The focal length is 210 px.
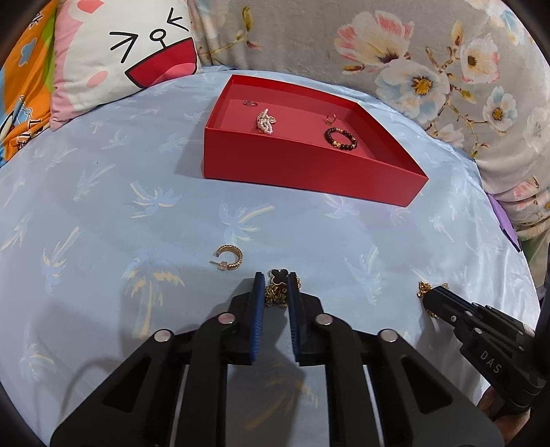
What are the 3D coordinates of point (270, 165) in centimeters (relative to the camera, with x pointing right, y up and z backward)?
(-0.4, 4.9, -17.4)

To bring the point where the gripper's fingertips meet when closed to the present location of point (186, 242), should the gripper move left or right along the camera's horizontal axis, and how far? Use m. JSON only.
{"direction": "left", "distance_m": 0.060}

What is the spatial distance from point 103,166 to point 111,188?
42 millimetres

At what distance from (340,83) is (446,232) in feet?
1.478

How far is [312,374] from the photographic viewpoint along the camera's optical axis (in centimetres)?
9.8

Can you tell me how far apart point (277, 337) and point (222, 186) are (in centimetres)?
12.8

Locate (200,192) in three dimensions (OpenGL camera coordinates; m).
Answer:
(-0.062, 0.026, -0.168)

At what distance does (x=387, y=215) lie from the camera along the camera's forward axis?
8.32 inches

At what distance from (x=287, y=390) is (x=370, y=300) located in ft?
0.287

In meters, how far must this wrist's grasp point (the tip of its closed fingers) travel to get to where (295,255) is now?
0.027

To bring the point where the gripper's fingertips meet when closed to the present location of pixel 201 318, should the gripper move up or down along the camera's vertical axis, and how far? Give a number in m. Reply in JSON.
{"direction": "down", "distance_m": 0.019}

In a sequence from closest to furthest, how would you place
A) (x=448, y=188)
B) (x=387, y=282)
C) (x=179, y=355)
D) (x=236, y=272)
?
(x=179, y=355) < (x=236, y=272) < (x=387, y=282) < (x=448, y=188)

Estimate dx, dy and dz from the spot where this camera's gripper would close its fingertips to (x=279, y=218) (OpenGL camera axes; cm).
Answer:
(0.3, 3.8, -3.9)

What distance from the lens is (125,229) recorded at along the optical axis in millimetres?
127

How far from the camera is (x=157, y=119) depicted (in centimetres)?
23.6

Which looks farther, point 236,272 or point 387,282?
point 387,282

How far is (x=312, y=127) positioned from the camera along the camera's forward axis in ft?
1.015

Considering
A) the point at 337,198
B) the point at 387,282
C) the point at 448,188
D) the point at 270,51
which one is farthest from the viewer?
the point at 270,51

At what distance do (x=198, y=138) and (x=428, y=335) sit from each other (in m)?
0.308

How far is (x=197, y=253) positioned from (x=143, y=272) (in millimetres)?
39

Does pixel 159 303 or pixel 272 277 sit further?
pixel 272 277

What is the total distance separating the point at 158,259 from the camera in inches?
4.78

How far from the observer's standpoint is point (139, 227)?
0.431ft

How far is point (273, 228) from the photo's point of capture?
0.529ft

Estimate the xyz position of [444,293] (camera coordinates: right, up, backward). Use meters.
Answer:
(0.140, -0.058, -0.127)

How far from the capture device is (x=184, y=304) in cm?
10.9

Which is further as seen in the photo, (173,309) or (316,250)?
(316,250)
